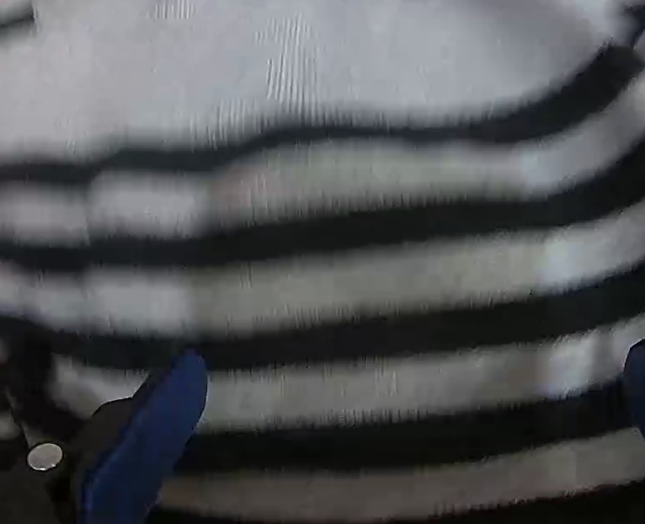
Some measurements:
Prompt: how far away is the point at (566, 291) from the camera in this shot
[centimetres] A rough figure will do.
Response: 12 cm

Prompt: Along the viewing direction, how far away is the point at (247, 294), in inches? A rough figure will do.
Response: 6 in

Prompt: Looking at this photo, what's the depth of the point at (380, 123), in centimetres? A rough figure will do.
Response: 15 cm

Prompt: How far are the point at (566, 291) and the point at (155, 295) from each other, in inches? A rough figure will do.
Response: 5 in

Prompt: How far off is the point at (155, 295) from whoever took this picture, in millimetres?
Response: 153 mm

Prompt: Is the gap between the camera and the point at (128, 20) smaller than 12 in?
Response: yes

